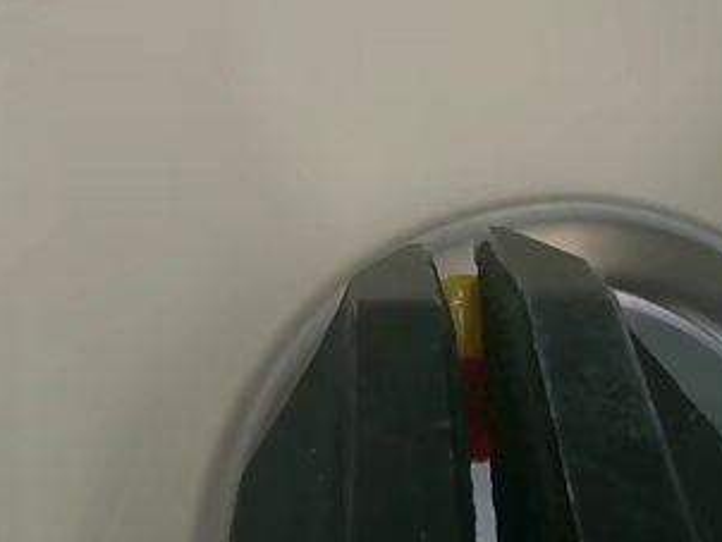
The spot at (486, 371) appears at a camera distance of 9 centimeters.
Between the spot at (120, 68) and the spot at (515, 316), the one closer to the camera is the spot at (515, 316).
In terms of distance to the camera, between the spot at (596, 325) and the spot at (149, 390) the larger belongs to the spot at (149, 390).
